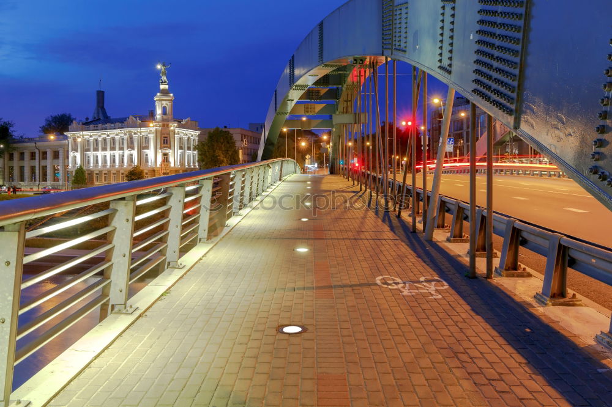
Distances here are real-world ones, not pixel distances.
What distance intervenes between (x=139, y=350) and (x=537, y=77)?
3.87 metres

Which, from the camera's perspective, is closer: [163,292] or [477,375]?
[477,375]

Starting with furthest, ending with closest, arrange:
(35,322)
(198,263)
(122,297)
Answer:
(198,263) → (122,297) → (35,322)

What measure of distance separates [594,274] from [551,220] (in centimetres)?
975

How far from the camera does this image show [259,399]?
146 inches

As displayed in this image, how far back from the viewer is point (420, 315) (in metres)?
5.72

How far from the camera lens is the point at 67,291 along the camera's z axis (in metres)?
17.9

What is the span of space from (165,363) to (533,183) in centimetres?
3168

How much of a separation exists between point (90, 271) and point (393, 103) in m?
12.4

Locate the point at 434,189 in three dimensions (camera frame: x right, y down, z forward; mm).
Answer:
(2440, -272, 10938)

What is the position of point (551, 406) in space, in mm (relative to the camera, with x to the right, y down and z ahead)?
(1539, 1275, 3617)

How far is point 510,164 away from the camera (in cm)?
4703

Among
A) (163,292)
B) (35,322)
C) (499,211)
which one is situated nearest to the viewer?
(35,322)

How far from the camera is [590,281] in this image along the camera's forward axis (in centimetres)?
860

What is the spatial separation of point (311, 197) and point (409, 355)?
59.2 ft

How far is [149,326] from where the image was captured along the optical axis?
17.4 feet

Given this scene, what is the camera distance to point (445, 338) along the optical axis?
16.3 ft

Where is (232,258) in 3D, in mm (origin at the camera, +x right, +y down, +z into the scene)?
(-1142, 857, 8938)

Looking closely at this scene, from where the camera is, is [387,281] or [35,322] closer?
[35,322]

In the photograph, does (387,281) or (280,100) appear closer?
(387,281)

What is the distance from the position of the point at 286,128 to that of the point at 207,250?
47.5 meters

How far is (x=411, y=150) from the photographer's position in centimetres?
1527

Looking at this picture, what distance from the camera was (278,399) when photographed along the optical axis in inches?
147
